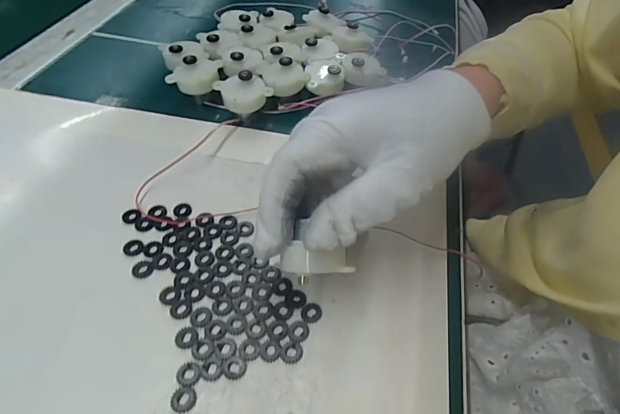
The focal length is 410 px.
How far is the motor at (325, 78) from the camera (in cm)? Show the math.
Endpoints: (305, 73), (344, 73)
True size ≈ 3.1 cm
Size in the image = 344 - 305 = 39 px
Depth = focal length · true size / size in the image = 410 · 3.1 / 39 = 32.6 cm
